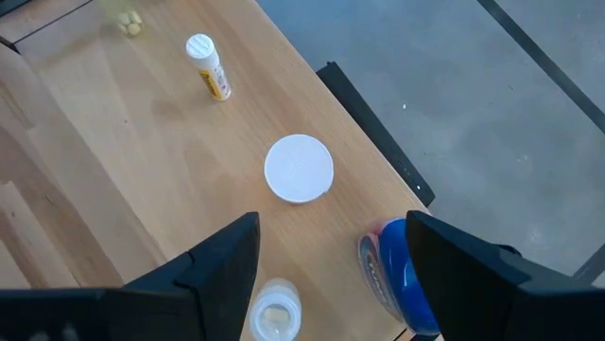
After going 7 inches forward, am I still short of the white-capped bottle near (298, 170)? no
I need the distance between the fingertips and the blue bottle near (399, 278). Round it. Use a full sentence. The distance from the fingertips to the blue bottle near (399, 278) is 3 inches.
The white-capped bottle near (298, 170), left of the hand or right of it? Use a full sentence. Relative to the gripper, the white-capped bottle near (298, 170) is on the left.
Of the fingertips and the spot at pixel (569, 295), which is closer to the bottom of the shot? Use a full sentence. The spot at pixel (569, 295) is closer to the bottom edge than the fingertips.
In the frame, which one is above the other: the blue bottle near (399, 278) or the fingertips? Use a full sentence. The fingertips appear above the blue bottle near (399, 278) in the frame.
